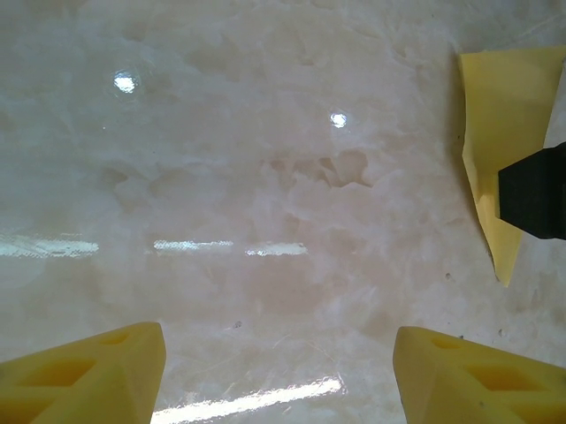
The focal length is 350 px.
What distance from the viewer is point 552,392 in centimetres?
6.0

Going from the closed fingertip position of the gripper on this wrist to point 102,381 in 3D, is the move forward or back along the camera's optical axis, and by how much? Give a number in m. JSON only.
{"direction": "back", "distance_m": 0.030}

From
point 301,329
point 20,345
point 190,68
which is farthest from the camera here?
point 301,329

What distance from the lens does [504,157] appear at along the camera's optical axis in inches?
10.73

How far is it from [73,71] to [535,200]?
275mm

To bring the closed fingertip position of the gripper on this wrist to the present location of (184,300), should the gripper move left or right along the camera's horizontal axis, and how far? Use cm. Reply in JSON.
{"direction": "left", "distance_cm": 5.3}

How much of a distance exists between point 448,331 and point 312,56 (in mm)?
235

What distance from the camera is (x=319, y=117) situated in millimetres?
236

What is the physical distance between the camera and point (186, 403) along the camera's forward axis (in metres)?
0.194

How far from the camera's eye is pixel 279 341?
218mm

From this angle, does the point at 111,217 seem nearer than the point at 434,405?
No

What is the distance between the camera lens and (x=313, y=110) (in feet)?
0.769

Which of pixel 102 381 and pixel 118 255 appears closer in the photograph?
pixel 102 381

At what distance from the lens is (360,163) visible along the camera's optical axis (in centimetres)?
24.8

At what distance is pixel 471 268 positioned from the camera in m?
0.292

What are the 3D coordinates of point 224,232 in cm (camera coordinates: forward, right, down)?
(20.7, -3.1, 1.1)

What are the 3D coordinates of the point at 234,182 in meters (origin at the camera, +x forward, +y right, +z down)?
(0.210, -0.026, -0.020)

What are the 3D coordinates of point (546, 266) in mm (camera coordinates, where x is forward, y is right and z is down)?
(334, 261, 50)

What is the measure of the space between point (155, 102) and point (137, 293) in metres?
0.105

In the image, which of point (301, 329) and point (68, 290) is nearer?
point (68, 290)

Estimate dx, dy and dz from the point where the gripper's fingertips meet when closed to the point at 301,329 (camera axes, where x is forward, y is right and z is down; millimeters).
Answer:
(131, 15, 40)

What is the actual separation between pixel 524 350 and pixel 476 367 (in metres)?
0.321

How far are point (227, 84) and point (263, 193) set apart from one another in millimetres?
69

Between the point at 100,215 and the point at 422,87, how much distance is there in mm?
251

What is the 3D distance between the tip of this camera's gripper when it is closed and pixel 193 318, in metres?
0.117

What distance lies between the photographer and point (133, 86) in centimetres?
18.9

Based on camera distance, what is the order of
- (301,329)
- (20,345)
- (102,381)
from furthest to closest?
1. (301,329)
2. (20,345)
3. (102,381)
